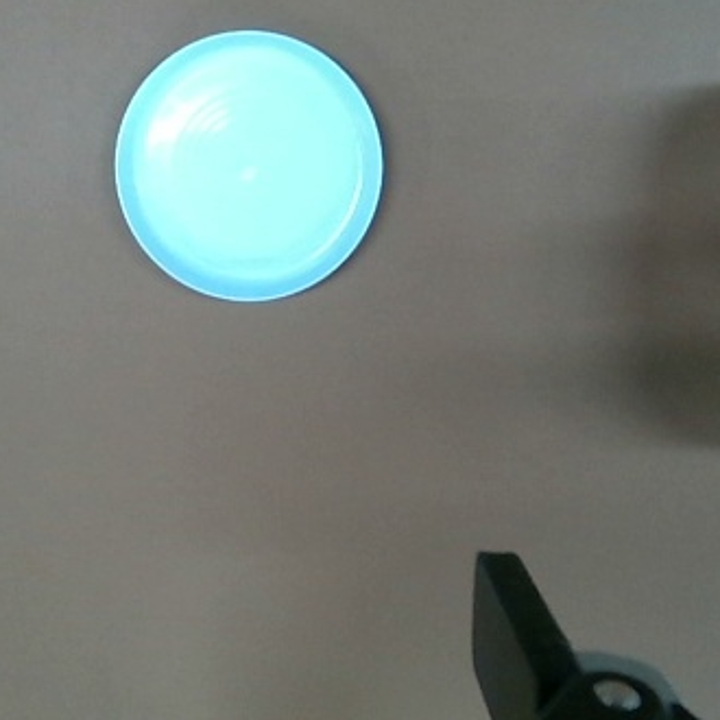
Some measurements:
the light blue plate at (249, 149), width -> roughly 18.4cm
